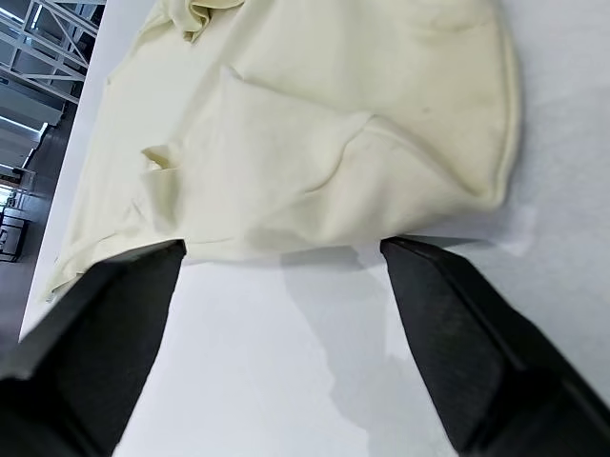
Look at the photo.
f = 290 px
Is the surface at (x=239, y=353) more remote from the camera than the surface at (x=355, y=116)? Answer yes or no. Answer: Yes.
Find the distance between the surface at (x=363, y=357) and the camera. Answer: Roughly 10.4 cm.
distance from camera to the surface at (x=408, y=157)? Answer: Roughly 7.5 cm.
